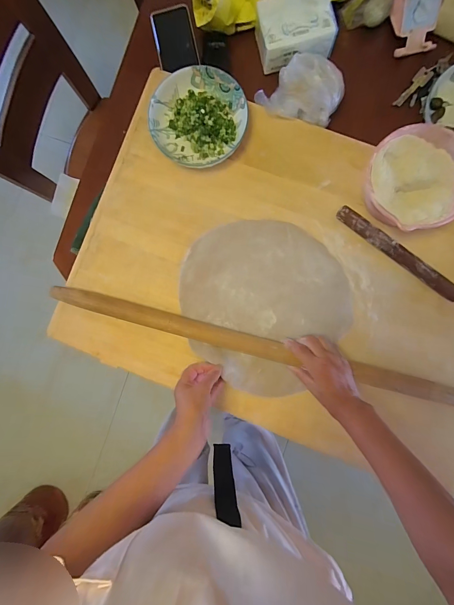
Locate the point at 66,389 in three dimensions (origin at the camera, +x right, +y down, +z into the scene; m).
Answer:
(-0.883, 0.477, 1.557)

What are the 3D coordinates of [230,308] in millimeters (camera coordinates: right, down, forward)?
(7, 10, 517)

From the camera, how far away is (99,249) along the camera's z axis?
53.8cm

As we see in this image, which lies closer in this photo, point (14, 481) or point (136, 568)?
point (136, 568)

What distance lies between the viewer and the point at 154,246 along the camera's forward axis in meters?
0.531

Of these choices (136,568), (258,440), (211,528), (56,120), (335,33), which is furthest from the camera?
(56,120)

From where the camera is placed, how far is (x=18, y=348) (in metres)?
1.428

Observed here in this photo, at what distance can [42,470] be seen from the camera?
4.736 ft

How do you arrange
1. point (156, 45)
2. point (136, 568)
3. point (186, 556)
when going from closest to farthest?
1. point (136, 568)
2. point (186, 556)
3. point (156, 45)

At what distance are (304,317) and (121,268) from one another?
0.349 metres

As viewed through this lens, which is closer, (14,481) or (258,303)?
(258,303)

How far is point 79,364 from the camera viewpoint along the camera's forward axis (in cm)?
157.2

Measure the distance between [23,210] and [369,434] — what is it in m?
1.506

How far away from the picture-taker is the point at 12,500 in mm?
1356

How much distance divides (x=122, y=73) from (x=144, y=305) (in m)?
0.502

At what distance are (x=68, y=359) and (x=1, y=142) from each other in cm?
115.3

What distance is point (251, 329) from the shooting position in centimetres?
51.5

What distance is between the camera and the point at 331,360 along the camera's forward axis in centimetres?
43.6

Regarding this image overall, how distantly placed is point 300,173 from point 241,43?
0.304 meters

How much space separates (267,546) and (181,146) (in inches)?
23.51

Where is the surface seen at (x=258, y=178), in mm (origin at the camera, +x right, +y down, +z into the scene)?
(58, -232, 528)

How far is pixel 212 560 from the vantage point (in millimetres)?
245

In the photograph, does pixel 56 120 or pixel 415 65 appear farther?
pixel 56 120
